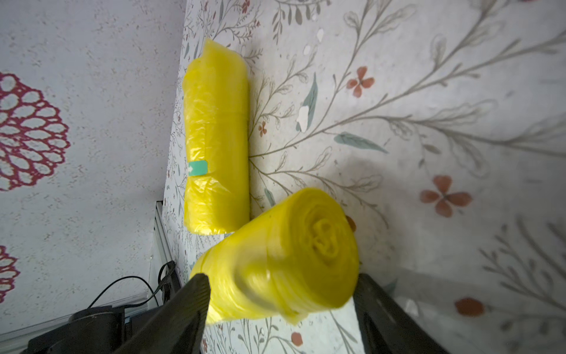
Prompt: how far to strafe and how far to raise or lower to aim at the teal sticker
I need it in inches.
Response: 2.5 inches left and 1.0 inches up should do it.

Prompt: What's the remaining forward stroke to the teal sticker? I need it in inches.
Response: 2.8 inches or so.

Prompt: quick one: wrist camera frame, up or down for the fingers to point at the yellow trash-bag roll at (x=215, y=83)
Response: Up in the wrist-cam view.

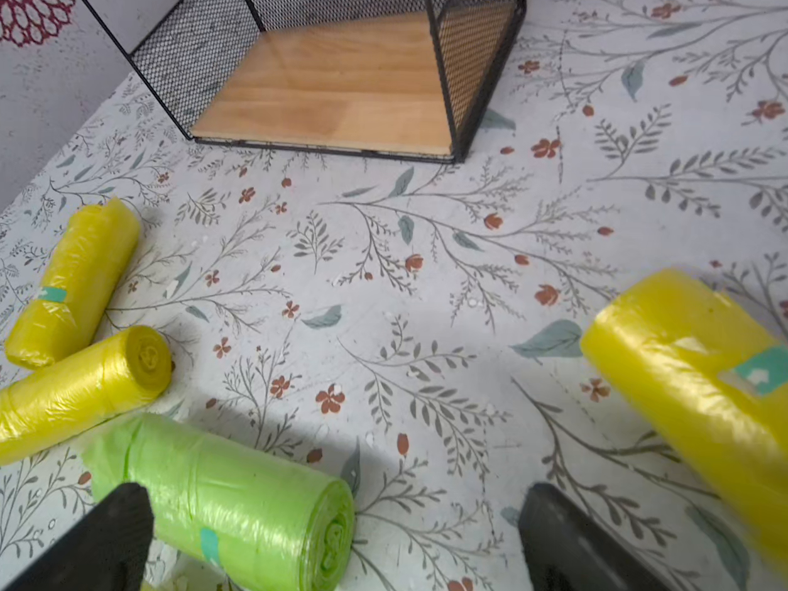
Prompt: What's the remaining forward stroke to the teal sticker at (x=777, y=364)? I need it in inches.
Response: 2.0 inches or so.

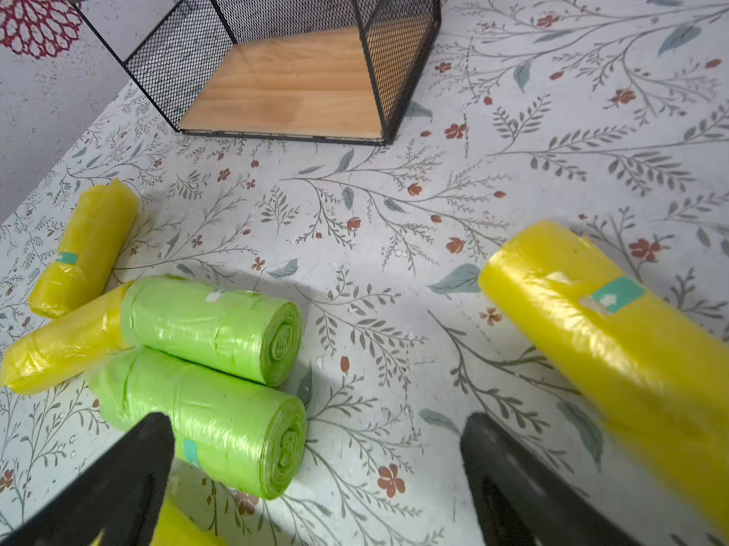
Prompt: What's the remaining forward stroke to the teal sticker at (x=621, y=292)? I need it in inches.
Response: 2.2 inches or so.

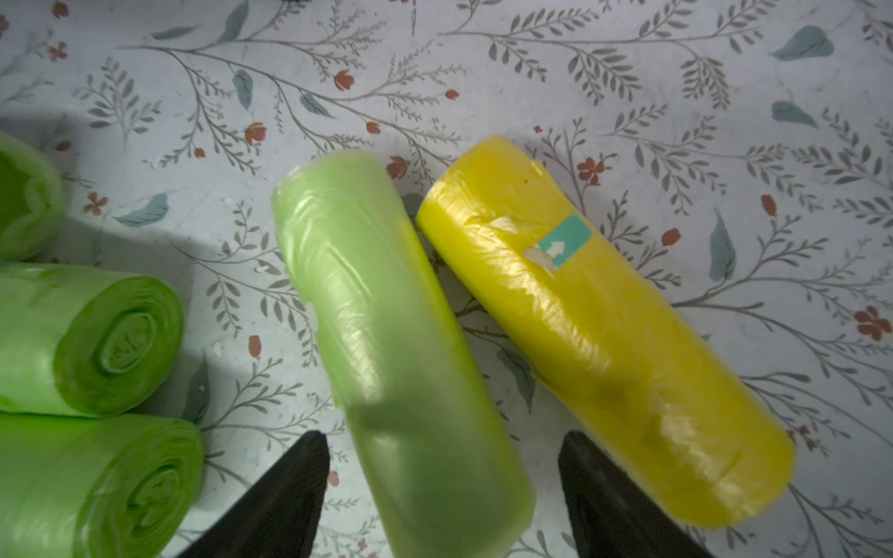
Prompt: What's the remaining forward stroke to the yellow trash-bag roll at (x=618, y=355)? I need it in inches.
Response: 0.6 inches or so.

